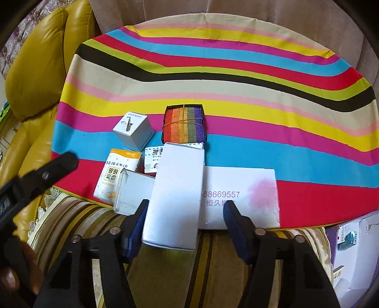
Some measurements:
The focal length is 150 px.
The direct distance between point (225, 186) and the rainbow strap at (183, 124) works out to 97mm.
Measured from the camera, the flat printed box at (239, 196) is 133mm away.
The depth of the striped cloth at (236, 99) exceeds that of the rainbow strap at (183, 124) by 67mm.
